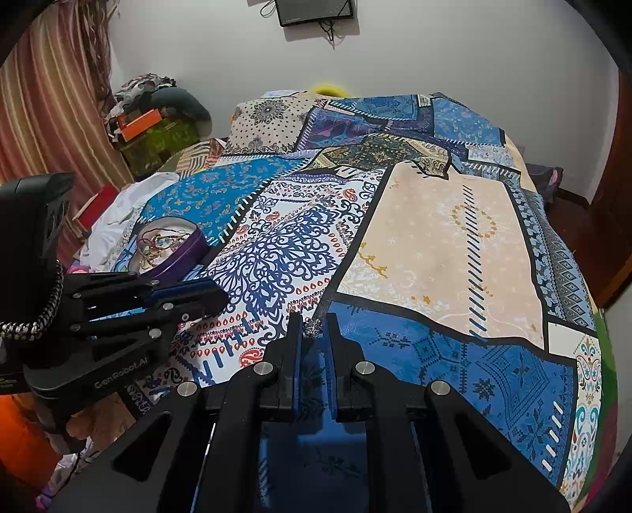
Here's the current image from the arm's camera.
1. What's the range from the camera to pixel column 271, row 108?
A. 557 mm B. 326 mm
A
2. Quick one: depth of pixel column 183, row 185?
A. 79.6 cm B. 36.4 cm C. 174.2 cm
B
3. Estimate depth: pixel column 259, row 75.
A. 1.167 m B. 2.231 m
A
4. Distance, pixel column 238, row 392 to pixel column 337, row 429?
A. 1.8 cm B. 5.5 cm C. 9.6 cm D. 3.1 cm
B
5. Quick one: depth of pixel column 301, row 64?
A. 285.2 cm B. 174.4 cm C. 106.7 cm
C
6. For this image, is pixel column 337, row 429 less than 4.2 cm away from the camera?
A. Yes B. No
B
